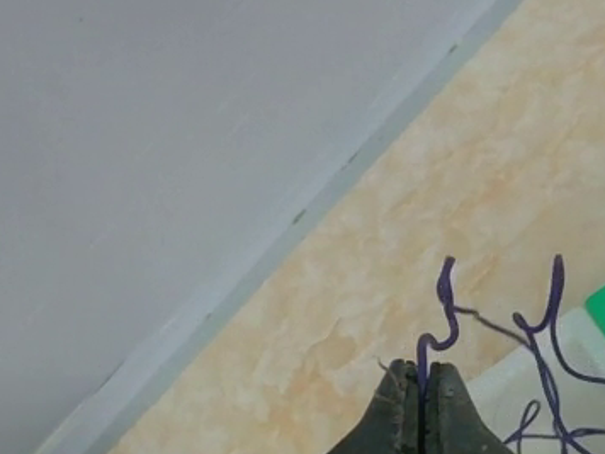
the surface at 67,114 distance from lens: 41.7 centimeters.
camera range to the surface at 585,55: 45.8 centimeters.
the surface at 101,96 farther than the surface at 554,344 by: 11.0 centimeters.
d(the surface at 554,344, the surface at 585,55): 23.0 centimeters.
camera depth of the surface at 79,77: 41.0 centimeters.
